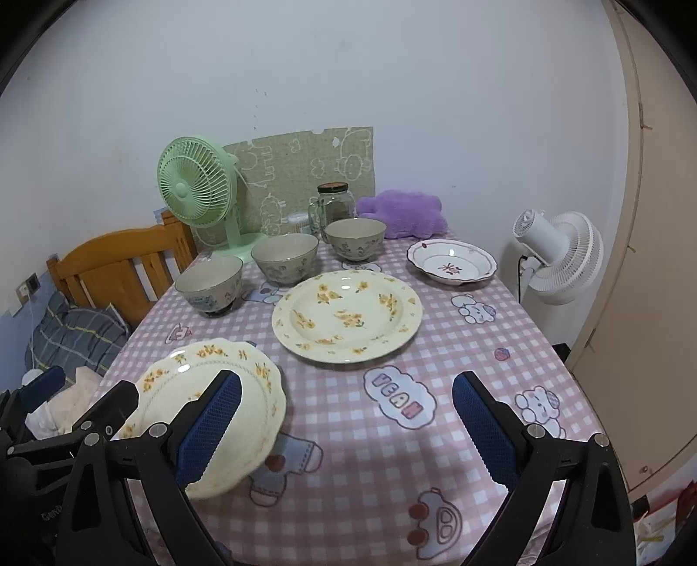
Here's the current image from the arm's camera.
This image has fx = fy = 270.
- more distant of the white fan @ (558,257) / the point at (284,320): The white fan @ (558,257).
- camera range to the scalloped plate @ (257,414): 0.254 metres.
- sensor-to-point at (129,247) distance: 0.688 metres.
